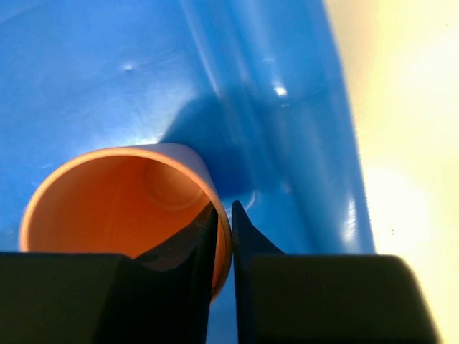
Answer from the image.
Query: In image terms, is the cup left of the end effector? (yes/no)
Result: yes
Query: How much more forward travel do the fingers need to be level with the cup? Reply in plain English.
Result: To be level with the cup, the gripper must still advance 2.5 cm.
